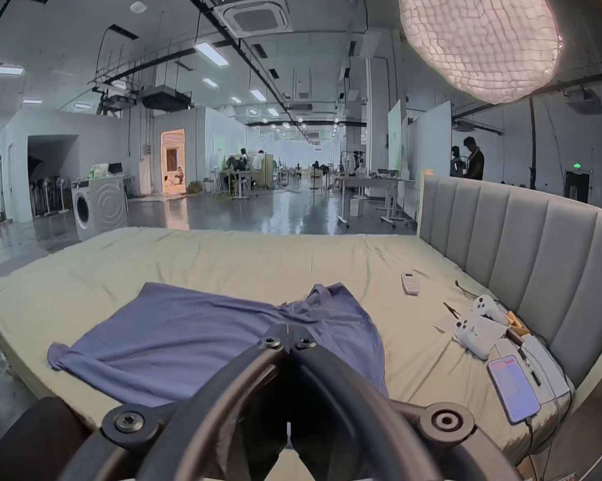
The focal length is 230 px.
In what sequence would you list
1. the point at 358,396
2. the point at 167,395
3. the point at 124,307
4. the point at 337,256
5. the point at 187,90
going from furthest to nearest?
the point at 187,90
the point at 337,256
the point at 124,307
the point at 167,395
the point at 358,396

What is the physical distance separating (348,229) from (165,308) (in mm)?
2925

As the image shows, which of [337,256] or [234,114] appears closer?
[337,256]

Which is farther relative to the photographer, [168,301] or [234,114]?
[234,114]

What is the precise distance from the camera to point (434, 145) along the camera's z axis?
103.77 inches

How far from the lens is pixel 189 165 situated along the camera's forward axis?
6.63m

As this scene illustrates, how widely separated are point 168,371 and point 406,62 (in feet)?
27.66

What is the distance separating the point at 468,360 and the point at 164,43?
8306 mm

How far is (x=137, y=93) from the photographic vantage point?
5.01 m

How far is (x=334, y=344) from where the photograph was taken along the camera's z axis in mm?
454

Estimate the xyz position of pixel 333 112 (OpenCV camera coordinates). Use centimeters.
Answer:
(117.4, -442.2, 717.6)

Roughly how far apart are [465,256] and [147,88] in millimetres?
8151

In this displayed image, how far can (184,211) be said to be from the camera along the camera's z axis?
4461 mm

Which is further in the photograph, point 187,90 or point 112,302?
point 187,90

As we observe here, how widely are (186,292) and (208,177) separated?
6883mm

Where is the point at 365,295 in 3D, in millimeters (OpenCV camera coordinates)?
(192, 163, 661)

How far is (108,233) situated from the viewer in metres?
1.16

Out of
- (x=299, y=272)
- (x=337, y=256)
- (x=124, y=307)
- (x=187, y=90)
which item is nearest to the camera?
(x=124, y=307)

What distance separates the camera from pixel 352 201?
3.99 metres

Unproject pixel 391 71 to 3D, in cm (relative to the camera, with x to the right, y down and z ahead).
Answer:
(256.9, -459.7, 489.1)

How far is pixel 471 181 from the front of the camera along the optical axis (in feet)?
2.36

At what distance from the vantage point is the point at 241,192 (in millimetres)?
6012

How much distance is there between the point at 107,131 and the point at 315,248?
8.22 m
